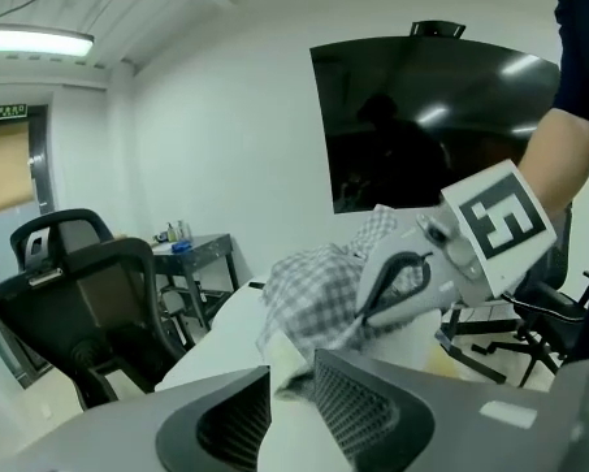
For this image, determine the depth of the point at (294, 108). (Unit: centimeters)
116.3 cm.
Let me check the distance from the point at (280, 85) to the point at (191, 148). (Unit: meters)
0.850 m.
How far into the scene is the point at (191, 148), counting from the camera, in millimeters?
1462 mm.
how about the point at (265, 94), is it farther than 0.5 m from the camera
Yes.
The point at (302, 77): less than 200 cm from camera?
Yes.
